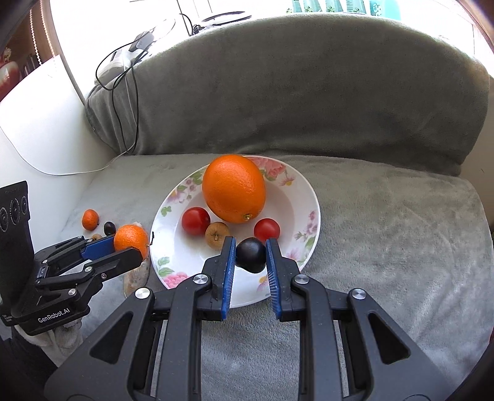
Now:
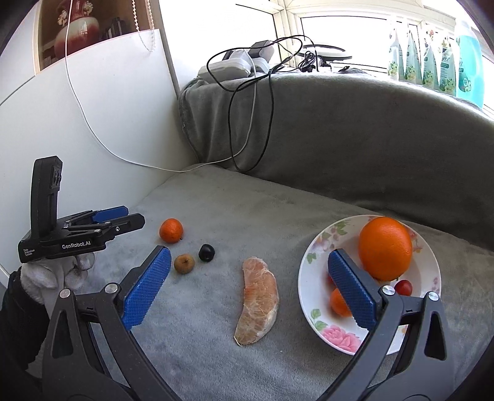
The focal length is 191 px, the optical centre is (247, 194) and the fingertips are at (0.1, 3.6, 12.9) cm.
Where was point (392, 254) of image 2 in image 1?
[219, 191]
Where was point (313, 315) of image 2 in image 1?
[161, 262]
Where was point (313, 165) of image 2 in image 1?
[187, 128]
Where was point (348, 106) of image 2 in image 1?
[189, 65]
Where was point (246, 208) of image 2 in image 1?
[140, 184]
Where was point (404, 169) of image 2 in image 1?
[267, 102]
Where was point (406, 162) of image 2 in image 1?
[266, 93]
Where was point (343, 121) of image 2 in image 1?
[190, 80]
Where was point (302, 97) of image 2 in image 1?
[155, 74]
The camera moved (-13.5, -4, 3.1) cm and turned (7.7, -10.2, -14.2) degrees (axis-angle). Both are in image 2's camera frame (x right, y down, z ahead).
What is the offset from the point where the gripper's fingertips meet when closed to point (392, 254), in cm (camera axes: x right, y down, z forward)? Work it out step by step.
Same point in image 1: (219, 191)
Lens distortion: too large to triangulate
Depth by eye ~ 14.1 cm
Right of the camera ~ 14.2 cm
Down from the camera ~ 5.9 cm
From the fingertips = (right, down, depth) - fingertips = (14.2, 5.9, 14.1) - (0.1, 3.6, 12.9) = (14.1, 2.3, 1.2) cm
Between the fingers? no
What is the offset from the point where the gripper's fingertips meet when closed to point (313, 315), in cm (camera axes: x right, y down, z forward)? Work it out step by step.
Same point in image 1: (161, 262)
Lens distortion: too large to triangulate
Depth by eye ~ 14.4 cm
Right of the camera ~ 6.1 cm
Down from the camera ~ 11.2 cm
From the fingertips = (right, down, depth) - fingertips = (6.1, 11.2, 14.4) - (0.1, 3.6, 12.9) = (6.0, 7.6, 1.5) cm
Between the fingers? no
